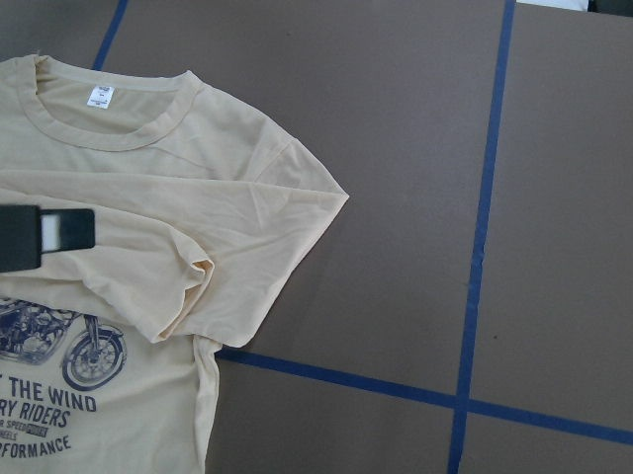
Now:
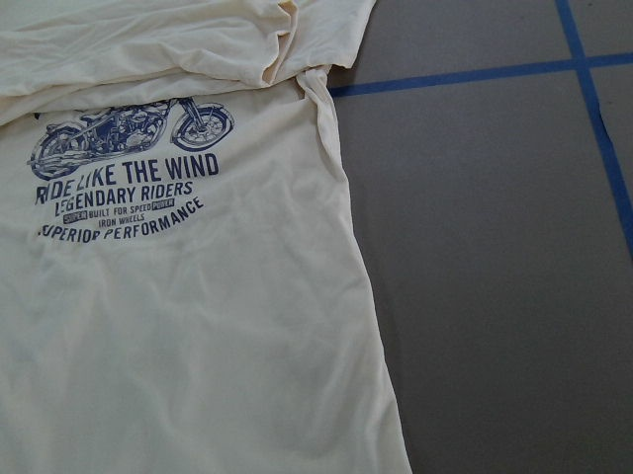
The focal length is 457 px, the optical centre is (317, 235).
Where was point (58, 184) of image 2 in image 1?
out of view
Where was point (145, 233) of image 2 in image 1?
[13, 455]
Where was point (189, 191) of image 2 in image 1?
[63, 424]
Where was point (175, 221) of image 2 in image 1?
[43, 452]
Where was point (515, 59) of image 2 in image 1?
[403, 378]
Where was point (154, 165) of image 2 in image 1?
[38, 388]
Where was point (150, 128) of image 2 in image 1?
[49, 336]
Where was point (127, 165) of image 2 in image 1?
[13, 380]
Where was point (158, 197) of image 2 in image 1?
[35, 420]
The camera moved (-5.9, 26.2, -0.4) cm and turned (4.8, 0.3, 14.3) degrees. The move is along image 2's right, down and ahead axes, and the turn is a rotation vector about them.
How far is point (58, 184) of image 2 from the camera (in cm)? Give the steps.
Match in image 1: out of view, so can't triangulate
Estimated depth ≈ 36.8 cm
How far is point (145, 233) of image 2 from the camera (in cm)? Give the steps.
Match in image 1: (13, 455)
Lens distortion: small
With the camera's turn undone = (13, 455) rotated by (-4.8, -0.3, -14.3) degrees = (66, 579)
Disparity in y = 579 - 233 = 346 px
Pixels from centre = 579 - 235 = 344 px
Depth = (focal length · move down - pixels from centre · move ahead) / disparity = (457 · 26.2 - 344 · (-0.4)) / 346 = (11973.4 - (-137.6)) / 346 = 12111 / 346 = 35.0 cm
